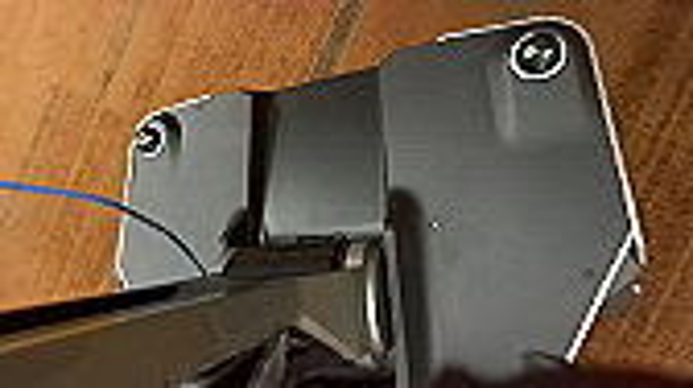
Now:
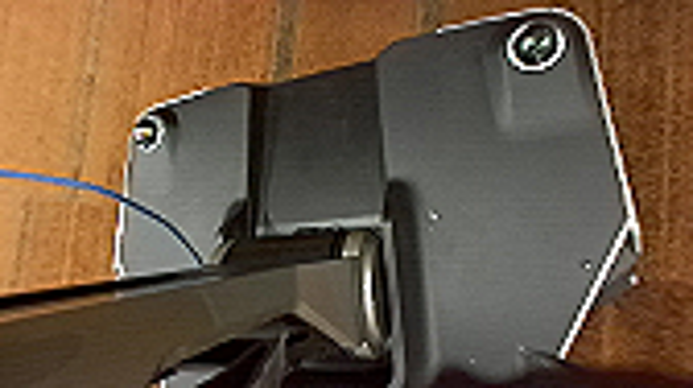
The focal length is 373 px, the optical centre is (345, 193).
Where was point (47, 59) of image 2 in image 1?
out of view
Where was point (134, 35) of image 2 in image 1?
out of view
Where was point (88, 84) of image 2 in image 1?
out of view
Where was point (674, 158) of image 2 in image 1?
[688, 271]
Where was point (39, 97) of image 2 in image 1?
out of view
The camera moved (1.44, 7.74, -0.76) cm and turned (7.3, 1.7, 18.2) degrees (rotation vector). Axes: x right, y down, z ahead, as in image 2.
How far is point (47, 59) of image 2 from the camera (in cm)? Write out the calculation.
Same point in image 1: out of view, so can't triangulate
Depth by eye ≈ 111.4 cm
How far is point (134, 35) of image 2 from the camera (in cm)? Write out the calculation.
Same point in image 1: out of view, so can't triangulate
Depth by eye ≈ 98.8 cm
